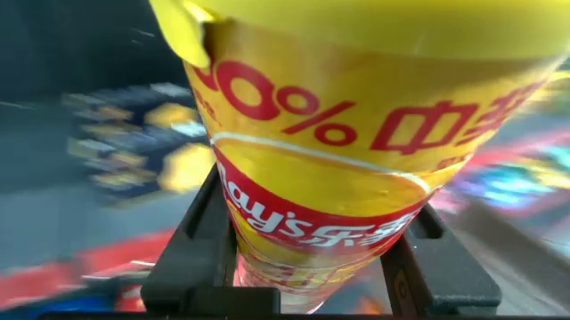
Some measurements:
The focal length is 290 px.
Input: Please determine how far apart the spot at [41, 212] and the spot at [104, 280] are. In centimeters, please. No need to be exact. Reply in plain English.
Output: The real-world distance between the spot at [41, 212] and the spot at [104, 280] is approximately 13 cm.
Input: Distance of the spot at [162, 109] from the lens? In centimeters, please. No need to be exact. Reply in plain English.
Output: The distance from the camera to the spot at [162, 109] is 46 cm.
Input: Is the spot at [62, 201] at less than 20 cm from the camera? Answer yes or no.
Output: No.
